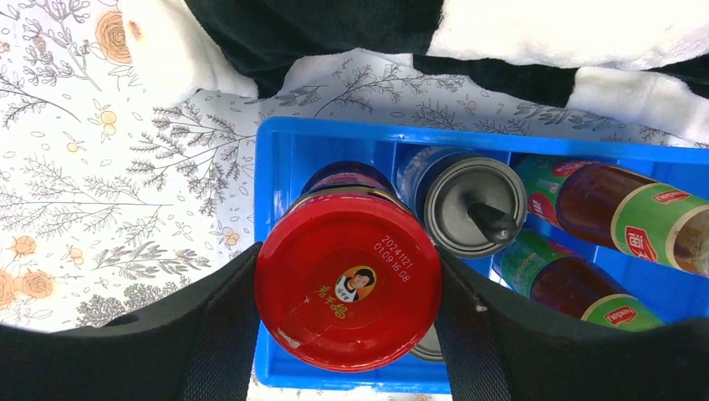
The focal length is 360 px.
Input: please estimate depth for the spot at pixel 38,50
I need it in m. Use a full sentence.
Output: From where the picture was taken, the spot at pixel 38,50 is about 0.285 m away.
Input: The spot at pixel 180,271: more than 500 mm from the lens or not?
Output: No.
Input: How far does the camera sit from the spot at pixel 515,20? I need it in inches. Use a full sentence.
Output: Looking through the camera, the spot at pixel 515,20 is about 6.6 in away.
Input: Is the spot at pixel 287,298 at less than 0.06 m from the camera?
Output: No.
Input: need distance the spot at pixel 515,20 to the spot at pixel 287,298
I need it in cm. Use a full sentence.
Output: The 3D distance between the spot at pixel 515,20 and the spot at pixel 287,298 comes to 16.2 cm.
